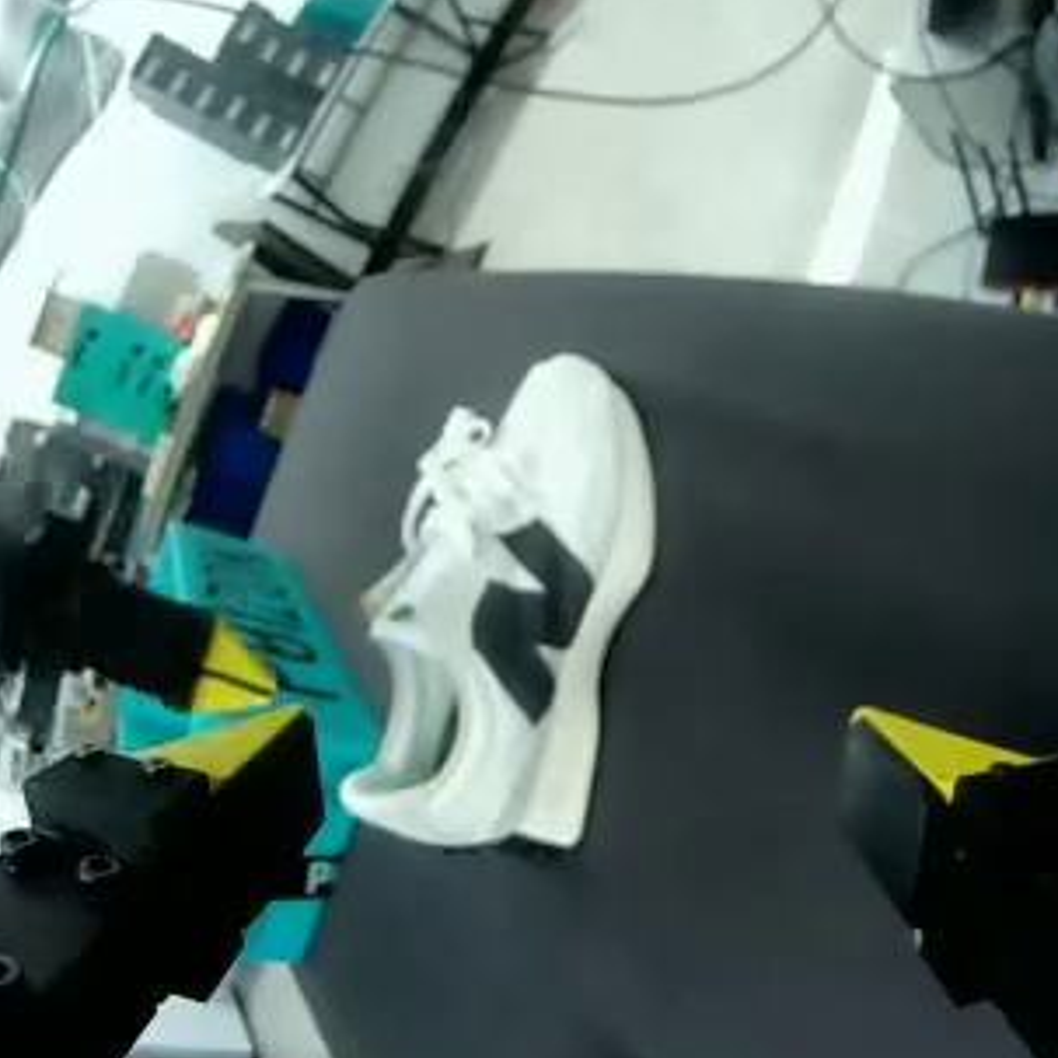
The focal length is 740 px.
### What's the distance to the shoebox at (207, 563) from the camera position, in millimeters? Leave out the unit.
703

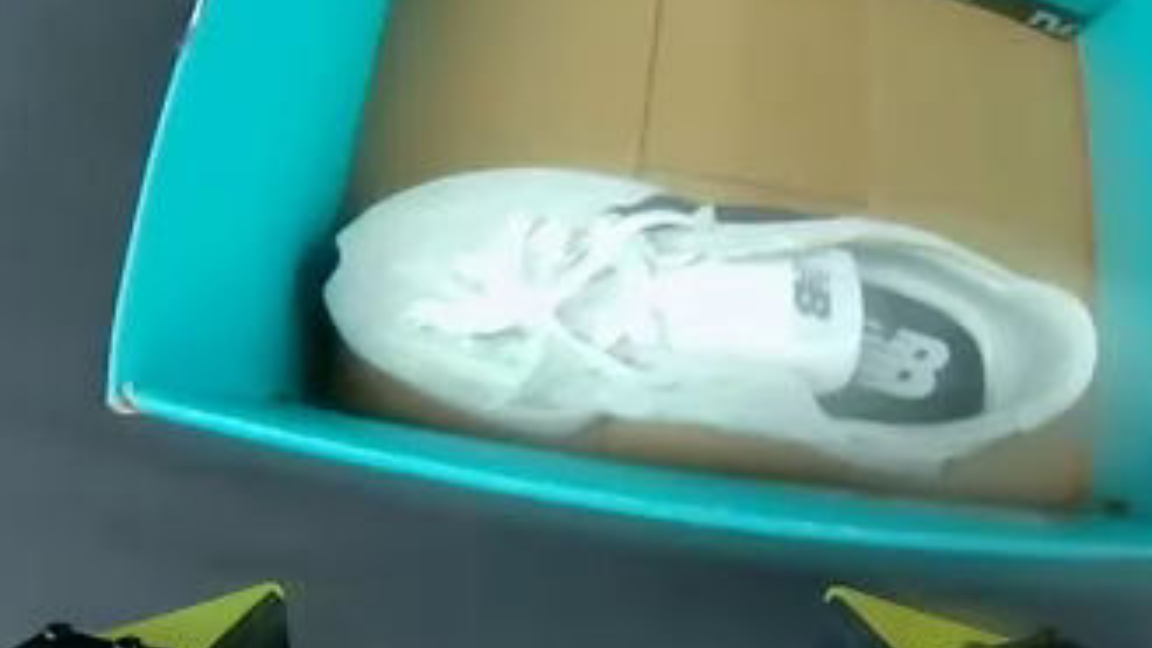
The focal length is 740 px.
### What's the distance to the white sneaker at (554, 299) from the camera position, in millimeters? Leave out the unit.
240

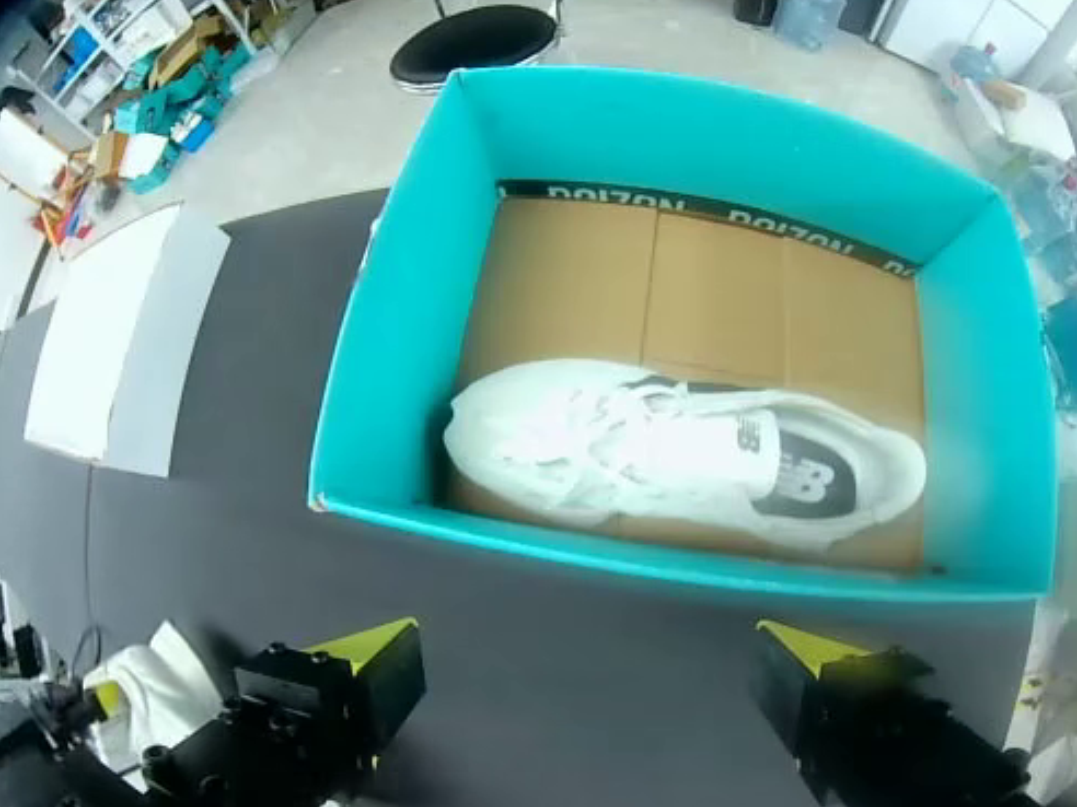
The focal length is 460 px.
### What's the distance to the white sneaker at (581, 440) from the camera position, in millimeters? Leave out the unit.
241

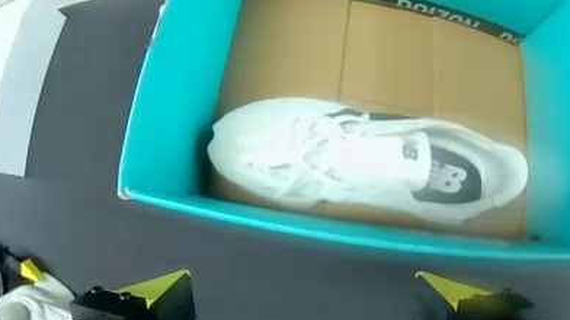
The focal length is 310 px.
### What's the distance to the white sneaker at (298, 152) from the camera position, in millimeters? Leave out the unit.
241

